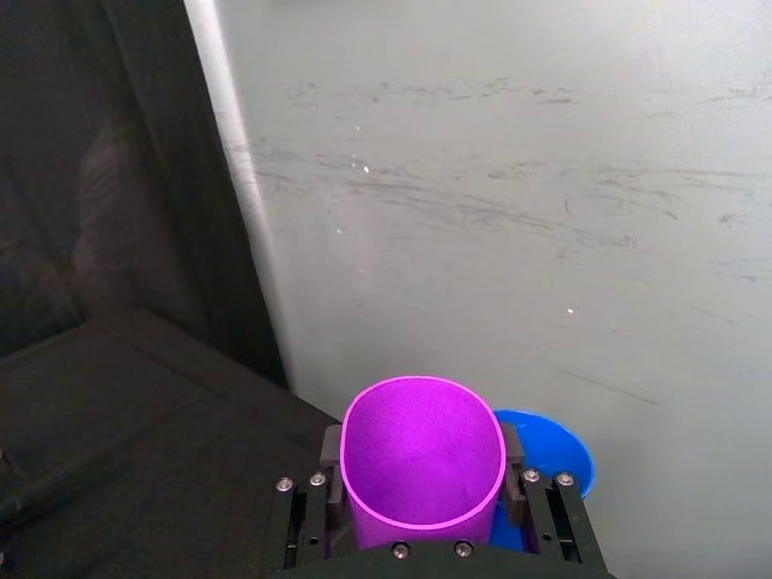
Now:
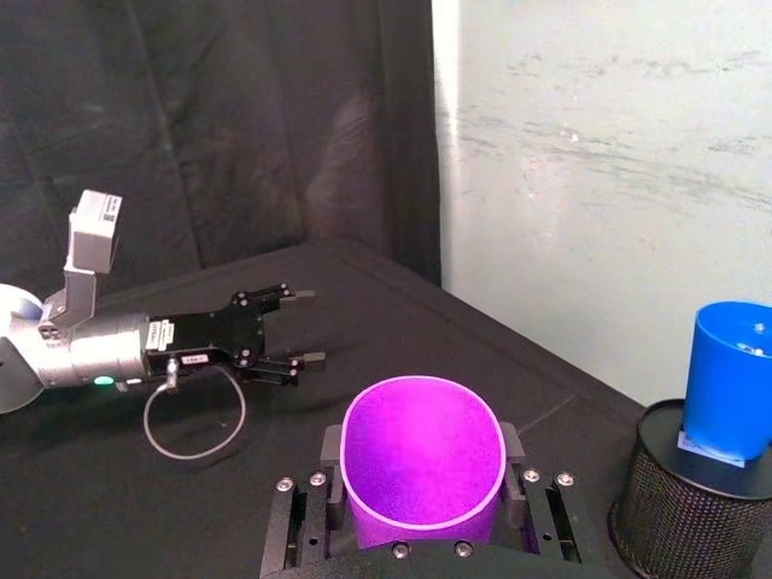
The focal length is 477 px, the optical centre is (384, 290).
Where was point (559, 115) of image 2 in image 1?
[346, 146]
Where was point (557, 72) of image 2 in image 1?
[335, 101]
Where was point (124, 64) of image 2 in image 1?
out of view
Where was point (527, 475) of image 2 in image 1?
on the gripper
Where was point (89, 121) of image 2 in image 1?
out of view
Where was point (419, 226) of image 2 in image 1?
[230, 276]
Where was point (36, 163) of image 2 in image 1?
out of view
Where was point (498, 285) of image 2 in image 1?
[329, 325]
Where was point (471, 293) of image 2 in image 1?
[305, 336]
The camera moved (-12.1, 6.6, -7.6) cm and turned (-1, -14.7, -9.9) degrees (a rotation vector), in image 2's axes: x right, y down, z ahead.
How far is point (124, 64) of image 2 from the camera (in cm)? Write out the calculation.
In image 1: out of view, so can't triangulate
Estimated depth ≈ 66.5 cm
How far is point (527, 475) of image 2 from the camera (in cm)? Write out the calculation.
In image 1: it moves with the camera, so can't triangulate
Estimated depth ≈ 14.0 cm
